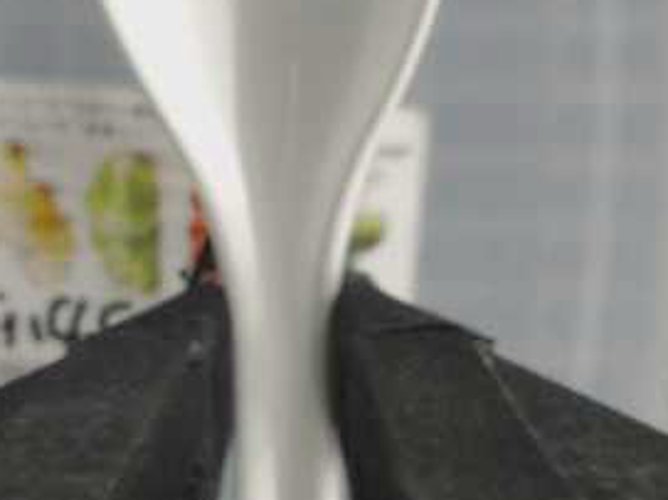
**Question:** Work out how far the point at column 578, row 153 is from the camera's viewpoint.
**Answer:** Around 26 centimetres.

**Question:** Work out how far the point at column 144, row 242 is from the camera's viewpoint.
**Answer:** Around 25 centimetres.

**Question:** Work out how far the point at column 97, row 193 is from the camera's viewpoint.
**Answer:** Around 25 centimetres.

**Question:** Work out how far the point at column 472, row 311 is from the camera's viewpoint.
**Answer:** Around 26 centimetres.

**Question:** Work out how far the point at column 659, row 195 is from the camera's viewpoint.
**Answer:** Around 26 centimetres.

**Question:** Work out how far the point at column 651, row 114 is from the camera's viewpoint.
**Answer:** Around 26 centimetres.

